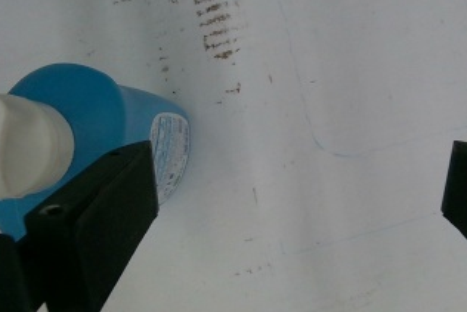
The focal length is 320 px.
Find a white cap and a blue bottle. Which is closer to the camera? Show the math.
White cap: pixel (15, 132), depth: about 9.3 cm
Blue bottle: pixel (114, 114), depth: about 13.0 cm
Compare the depths: 9.3 < 13.0
Answer: white cap
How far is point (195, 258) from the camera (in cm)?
28.5
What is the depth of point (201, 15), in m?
0.294
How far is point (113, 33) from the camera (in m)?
0.288
